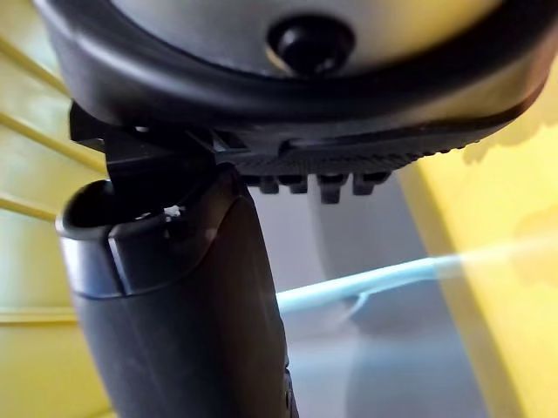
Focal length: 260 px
[request] From where this photo was taken, how far away is point (175,243) (cm)?
[reply] around 6.3 cm
[request] Depth to point (172,33), please. I need it in cm.
[reply] around 4.7 cm
[request] how far away is point (166,225) from the camera in this shot
I need it in cm.
[reply] around 6.2 cm
[request] dist point (172,33) to point (316,137) (cm)?
[reply] around 3.6 cm
[request] Now find how far point (166,225) is from point (81,76). I need it in cm.
[reply] around 3.6 cm
